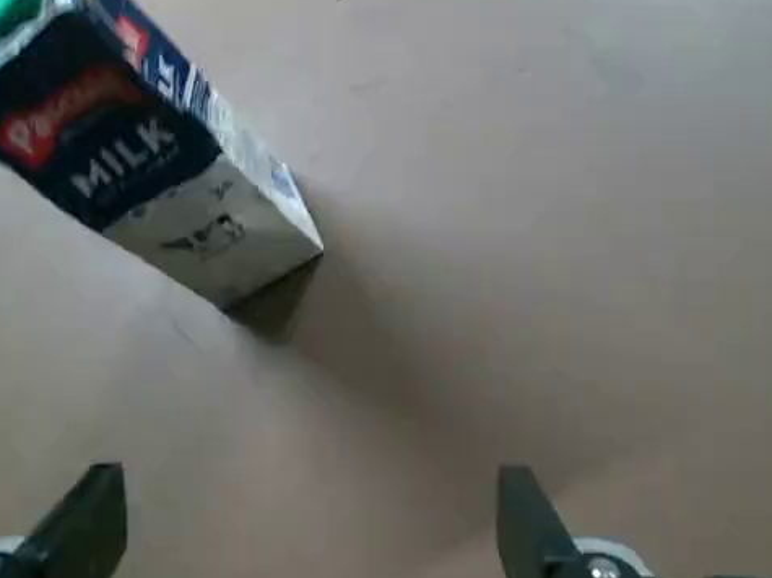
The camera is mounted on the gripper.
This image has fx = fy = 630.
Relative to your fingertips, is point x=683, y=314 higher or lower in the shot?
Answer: Higher.
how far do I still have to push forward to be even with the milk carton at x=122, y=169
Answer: About 11.0 cm.
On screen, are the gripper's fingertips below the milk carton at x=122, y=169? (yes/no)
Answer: Yes.
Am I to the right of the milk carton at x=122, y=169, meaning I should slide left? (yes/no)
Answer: Yes
